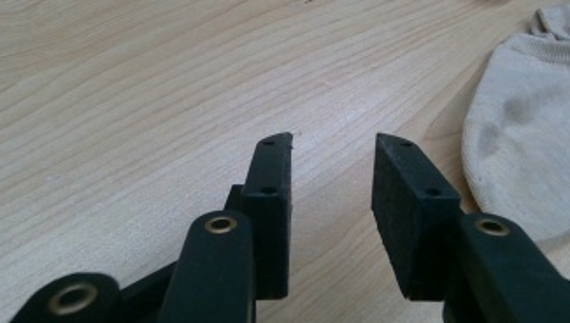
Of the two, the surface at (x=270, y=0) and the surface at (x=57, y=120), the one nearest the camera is the surface at (x=57, y=120).
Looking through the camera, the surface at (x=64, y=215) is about 14.6 cm away.
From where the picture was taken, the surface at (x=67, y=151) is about 15.9 cm away.
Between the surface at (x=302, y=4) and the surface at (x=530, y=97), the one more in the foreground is the surface at (x=530, y=97).
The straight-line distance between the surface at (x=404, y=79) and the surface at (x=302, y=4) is 7.5 cm.
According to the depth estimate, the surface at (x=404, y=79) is 19.6 cm from the camera.
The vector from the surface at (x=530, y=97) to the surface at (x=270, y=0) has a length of 14.9 cm.
